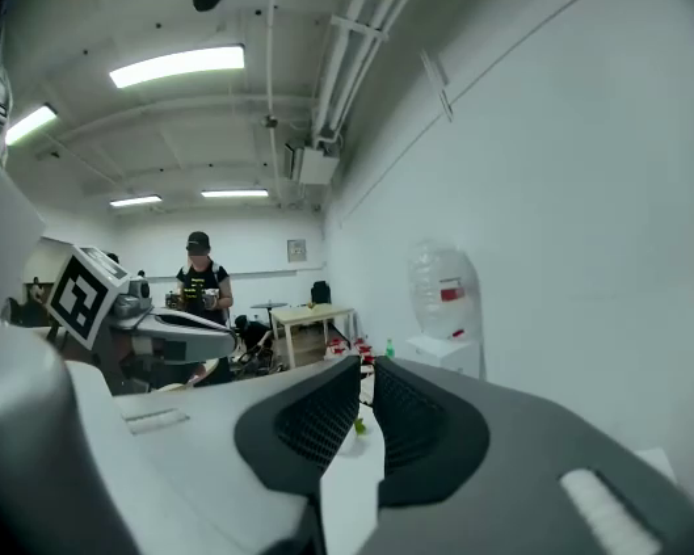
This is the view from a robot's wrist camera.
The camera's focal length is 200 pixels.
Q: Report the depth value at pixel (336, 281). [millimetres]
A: 4044 millimetres.
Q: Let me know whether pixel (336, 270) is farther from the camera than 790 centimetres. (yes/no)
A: no
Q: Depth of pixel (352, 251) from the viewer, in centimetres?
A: I'd say 286 centimetres.
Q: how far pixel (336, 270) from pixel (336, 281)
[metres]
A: Around 0.23 metres.
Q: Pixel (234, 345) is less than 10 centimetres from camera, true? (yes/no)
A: no
